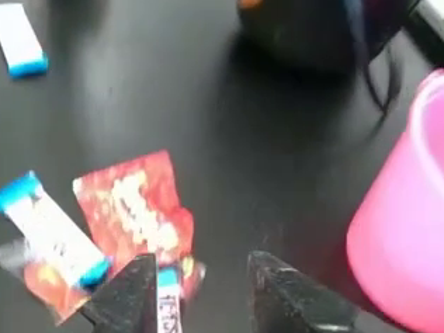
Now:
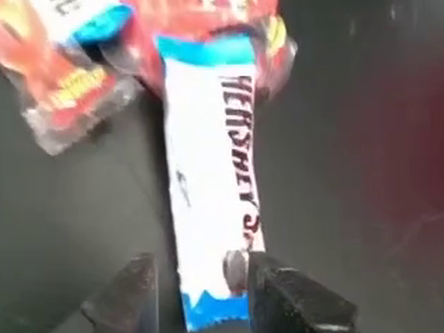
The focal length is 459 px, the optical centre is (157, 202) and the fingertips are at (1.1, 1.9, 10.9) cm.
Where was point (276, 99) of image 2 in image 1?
[193, 303]
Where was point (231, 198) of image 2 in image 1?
out of view
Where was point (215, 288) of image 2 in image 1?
out of view
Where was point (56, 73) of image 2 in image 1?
[72, 302]
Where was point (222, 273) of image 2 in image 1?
out of view
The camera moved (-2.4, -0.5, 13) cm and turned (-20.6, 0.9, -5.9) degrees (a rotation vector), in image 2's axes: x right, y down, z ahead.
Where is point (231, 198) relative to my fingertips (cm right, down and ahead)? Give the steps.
In image 1: out of view, so can't triangulate
Estimated depth ≈ 13.0 cm
Right of the camera = (x - centre x) * depth / focal length = (231 - 157) * 13.0 / 459 = 2.1 cm
Down from the camera = (y - centre y) * depth / focal length = (198 - 202) * 13.0 / 459 = -0.1 cm
From the fingertips = (right, down, depth) - fingertips = (2.1, -0.1, 13.0) - (1.1, 1.9, 10.9) = (1.0, -2.0, 2.1) cm
Between the fingers? no
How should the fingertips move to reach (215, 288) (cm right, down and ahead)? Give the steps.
In image 1: out of view, so can't triangulate
Estimated depth ≈ 12.6 cm
Right of the camera = (x - centre x) * depth / focal length = (215 - 157) * 12.6 / 459 = 1.6 cm
Down from the camera = (y - centre y) * depth / focal length = (288 - 202) * 12.6 / 459 = 2.4 cm
From the fingertips = (right, down, depth) - fingertips = (1.6, 2.4, 12.6) - (1.1, 1.9, 10.9) = (0.5, 0.5, 1.7) cm
Between the fingers? maybe
